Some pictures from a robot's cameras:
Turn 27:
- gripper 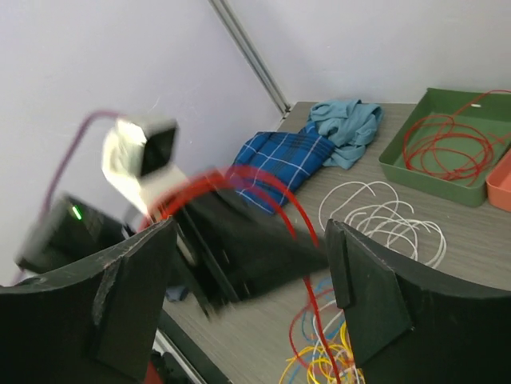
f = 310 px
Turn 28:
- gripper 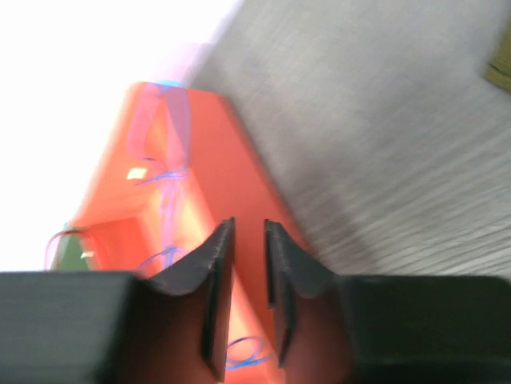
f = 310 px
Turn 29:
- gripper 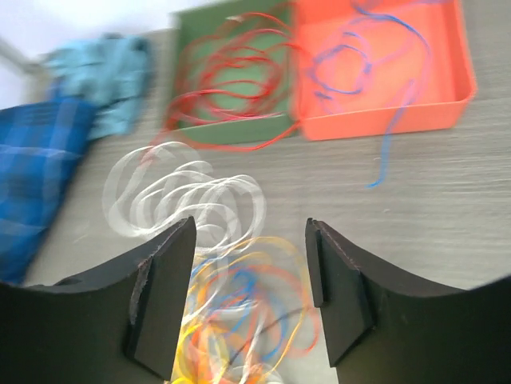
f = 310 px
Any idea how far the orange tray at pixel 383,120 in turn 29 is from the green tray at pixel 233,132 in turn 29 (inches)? Estimated: 7.3 inches.
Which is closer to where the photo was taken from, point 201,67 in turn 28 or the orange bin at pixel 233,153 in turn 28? It's the orange bin at pixel 233,153 in turn 28.
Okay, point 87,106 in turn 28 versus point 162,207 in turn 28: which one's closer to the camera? Point 87,106 in turn 28 is closest.
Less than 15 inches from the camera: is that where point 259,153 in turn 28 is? yes
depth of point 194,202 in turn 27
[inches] I'd estimate 8.6 inches.
